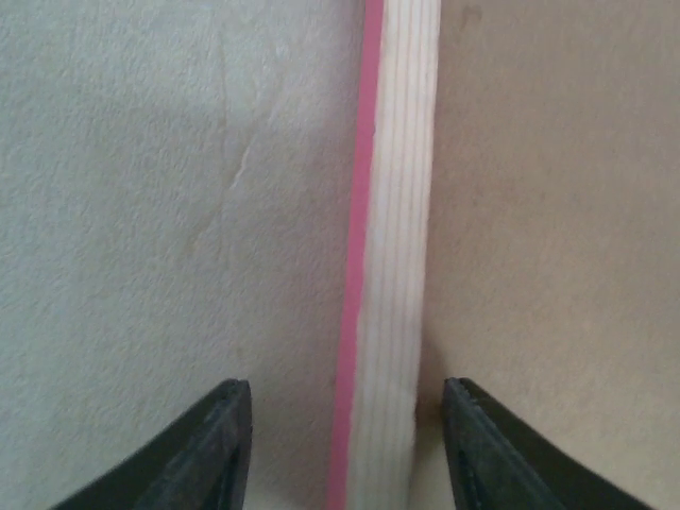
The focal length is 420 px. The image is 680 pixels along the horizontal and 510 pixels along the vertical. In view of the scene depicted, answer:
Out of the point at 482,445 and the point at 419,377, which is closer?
the point at 482,445

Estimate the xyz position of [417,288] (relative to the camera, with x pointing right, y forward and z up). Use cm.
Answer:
(1.7, 9.4, -0.7)

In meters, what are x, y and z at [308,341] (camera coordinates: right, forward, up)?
(-0.008, 0.103, -0.021)

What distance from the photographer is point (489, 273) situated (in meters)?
0.103

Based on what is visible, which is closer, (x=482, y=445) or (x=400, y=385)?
(x=482, y=445)

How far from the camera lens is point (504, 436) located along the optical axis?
6.4 centimetres

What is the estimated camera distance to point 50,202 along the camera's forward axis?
94 millimetres

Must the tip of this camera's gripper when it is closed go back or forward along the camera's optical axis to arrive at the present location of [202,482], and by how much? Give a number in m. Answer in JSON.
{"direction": "back", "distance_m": 0.028}

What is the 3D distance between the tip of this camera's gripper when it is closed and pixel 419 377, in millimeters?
18

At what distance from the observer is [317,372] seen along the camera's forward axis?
10.3 cm

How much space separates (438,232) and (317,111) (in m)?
0.045

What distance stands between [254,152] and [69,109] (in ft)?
0.143

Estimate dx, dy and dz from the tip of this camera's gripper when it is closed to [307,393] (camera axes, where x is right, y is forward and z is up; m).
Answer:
(-0.010, 0.007, 0.000)

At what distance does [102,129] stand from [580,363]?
0.132 metres

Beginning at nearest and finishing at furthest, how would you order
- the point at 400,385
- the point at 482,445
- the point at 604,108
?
the point at 482,445 < the point at 400,385 < the point at 604,108

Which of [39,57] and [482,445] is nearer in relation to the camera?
[482,445]

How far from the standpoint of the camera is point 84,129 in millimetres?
97

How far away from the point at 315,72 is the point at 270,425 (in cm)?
9.0

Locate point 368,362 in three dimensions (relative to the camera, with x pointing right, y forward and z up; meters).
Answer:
(0.006, 0.090, -0.023)

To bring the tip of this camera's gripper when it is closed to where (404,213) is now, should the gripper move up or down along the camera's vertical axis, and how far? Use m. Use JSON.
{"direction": "up", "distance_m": 0.044}

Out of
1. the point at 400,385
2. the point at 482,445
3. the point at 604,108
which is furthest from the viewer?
the point at 604,108

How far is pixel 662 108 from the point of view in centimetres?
11.7

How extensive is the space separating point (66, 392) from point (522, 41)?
0.142 m

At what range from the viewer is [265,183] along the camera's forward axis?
0.104 m

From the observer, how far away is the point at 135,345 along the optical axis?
0.313ft

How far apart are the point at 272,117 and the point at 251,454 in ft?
0.273

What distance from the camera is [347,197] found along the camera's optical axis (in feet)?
0.355
